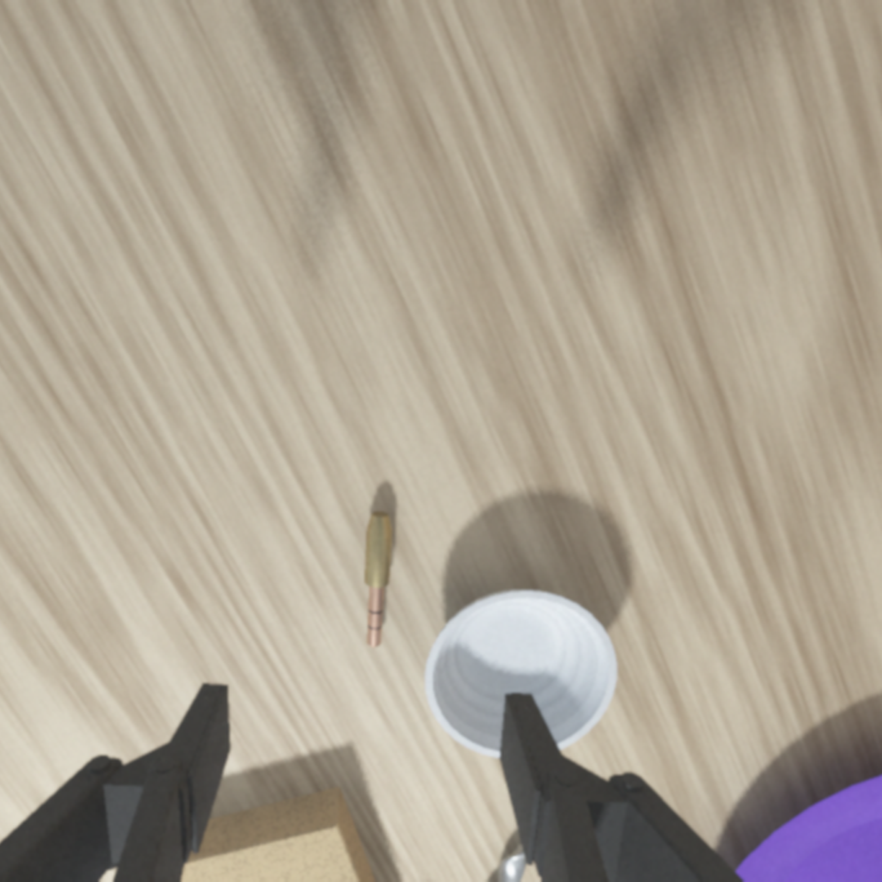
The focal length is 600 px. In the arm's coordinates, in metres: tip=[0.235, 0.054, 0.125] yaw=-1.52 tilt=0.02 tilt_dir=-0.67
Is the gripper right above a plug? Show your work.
Plug: pixel (378, 570)
Where the gripper would land: (366, 576)
Gap right in the image ≈ 0.004 m
Gap up in the image ≈ 0.008 m
Image right, in the arm's axes = (cos(yaw), sin(yaw)) = (cos(-1.52), sin(-1.52)) = (0.051, -0.999)
Image up, in the arm's axes = (-sin(yaw), cos(yaw)) = (0.999, 0.051)
Move = gap right × image right + gap up × image up = 0.004 × (0.051, -0.999) + 0.008 × (0.999, 0.051) = (0.008, -0.004) m
Target = tip + move = (0.235, 0.054) + (0.008, -0.004) = (0.243, 0.050) m
Distance to move = √(0.008² + (-0.004)²) = 0.009 m
Lined up (within 0.02 m)? 0.009 < 0.02, so yes
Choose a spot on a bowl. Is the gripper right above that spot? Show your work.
Bowl: pixel (520, 660)
Where the gripper would land: (366, 576)
Gap right in the image ≈ 0.068 m
Gap up in the image ≈ -0.038 m
Image right, in the arm's axes = (cos(yaw), sin(yaw)) = (cos(-1.52), sin(-1.52)) = (0.051, -0.999)
Image up, in the arm's axes = (-sin(yaw), cos(yaw)) = (0.999, 0.051)
Move = gap right × image right + gap up × image up = 0.068 × (0.051, -0.999) + (-0.038) × (0.999, 0.051) = (-0.034, -0.070) m
Target = tip + move = (0.235, 0.054) + (-0.034, -0.070) = (0.201, -0.016) m
Distance to move = √((-0.034)² + (-0.070)²) = 0.078 m
Lined up (within 0.02 m)? 0.078 ≥ 0.02, so no
